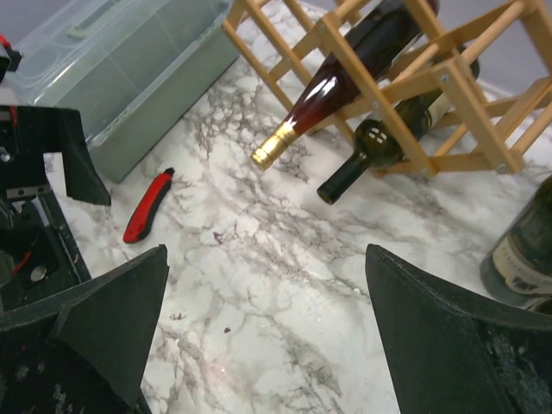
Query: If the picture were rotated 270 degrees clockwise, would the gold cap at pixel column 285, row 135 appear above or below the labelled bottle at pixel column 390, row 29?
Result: below
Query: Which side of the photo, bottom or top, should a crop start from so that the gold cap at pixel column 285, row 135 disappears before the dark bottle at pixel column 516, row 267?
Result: top
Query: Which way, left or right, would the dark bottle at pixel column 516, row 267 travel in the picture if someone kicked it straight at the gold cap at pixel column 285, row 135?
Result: left
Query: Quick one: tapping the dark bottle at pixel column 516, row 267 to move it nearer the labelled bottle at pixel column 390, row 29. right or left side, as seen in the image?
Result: right
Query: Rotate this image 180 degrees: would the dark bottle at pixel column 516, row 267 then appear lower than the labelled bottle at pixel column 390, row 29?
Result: no
